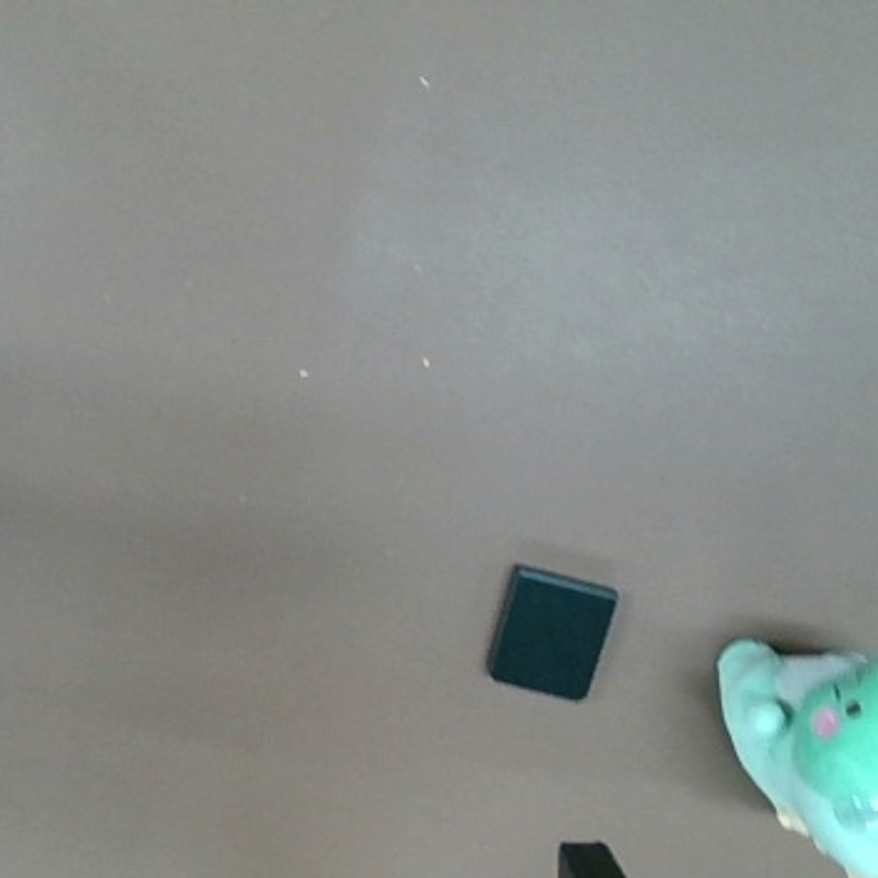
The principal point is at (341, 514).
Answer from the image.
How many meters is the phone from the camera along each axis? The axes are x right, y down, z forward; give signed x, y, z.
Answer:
(0.149, 0.081, 0.669)
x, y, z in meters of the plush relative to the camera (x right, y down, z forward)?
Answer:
(0.280, 0.135, 0.504)
